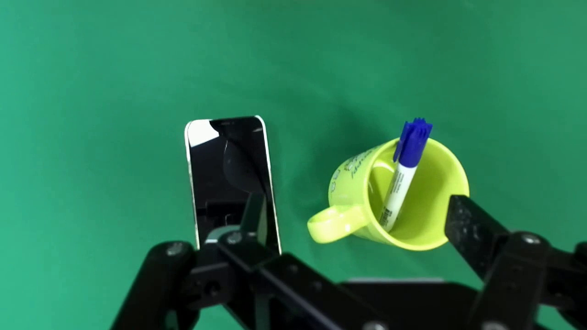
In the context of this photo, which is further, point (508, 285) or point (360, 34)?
point (360, 34)

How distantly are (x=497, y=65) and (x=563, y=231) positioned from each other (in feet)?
0.67

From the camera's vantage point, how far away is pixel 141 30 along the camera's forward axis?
1.046 ft

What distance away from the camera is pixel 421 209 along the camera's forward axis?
0.31m

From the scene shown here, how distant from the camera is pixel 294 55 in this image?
346mm

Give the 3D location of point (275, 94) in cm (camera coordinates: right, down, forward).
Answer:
(-1.9, -7.3, 33.8)

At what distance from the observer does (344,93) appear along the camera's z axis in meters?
0.35

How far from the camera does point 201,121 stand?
31.8 cm

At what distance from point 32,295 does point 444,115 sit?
42.6cm

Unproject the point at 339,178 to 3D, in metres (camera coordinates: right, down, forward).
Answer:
(0.041, 0.011, 0.313)

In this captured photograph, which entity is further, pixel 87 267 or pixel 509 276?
pixel 87 267

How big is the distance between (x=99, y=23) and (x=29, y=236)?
7.80 inches

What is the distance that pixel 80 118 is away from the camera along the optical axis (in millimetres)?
300

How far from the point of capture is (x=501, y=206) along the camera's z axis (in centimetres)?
37.4

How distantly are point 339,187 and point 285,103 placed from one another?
0.10 m

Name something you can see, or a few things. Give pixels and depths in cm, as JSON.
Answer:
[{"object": "marker", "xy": [400, 188], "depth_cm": 27.7}]

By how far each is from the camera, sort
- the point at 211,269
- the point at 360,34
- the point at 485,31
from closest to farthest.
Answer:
1. the point at 211,269
2. the point at 360,34
3. the point at 485,31

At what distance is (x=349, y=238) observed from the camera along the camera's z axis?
0.34 meters
